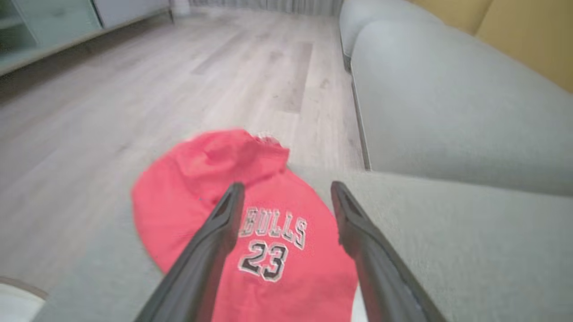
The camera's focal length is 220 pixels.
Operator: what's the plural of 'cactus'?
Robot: cacti or cactuses
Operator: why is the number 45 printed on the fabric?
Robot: the number printed on it is actually 23, not 45.
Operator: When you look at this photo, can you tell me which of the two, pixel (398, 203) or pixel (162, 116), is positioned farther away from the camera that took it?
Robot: Pixel (162, 116).
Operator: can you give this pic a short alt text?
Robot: gripper over a red bulls jersey
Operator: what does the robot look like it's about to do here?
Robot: pick up or fold a jersey
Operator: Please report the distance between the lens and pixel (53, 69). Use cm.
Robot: 135.8 centimeters.
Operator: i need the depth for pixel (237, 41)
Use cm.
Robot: 186.7 centimeters.
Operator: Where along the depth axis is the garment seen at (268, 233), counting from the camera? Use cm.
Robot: 19.5 centimeters.
